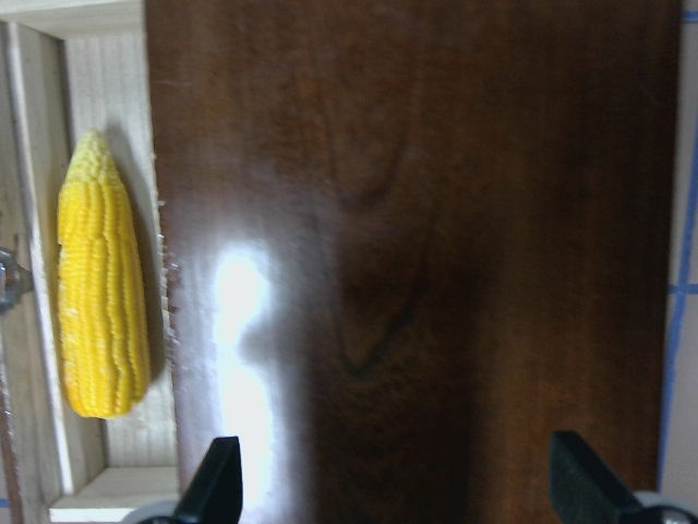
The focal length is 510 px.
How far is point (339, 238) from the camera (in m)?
0.262
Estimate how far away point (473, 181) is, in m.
0.257
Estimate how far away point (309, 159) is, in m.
0.258
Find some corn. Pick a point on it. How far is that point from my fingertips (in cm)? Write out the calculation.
Where the fingertips would meet: at (391, 445), depth ≈ 16.0 cm
Corn: at (105, 366), depth ≈ 32.2 cm
Forward = object depth - fingertip depth = 32.2 - 16.0 = 16.2 cm
Right of the fingertips ≈ -16.9 cm
Down from the fingertips ≈ 0.8 cm
Distance = √(forward² + right² + down²) = √(16.2² + (-16.9)² + 0.8²) = 23.4 cm
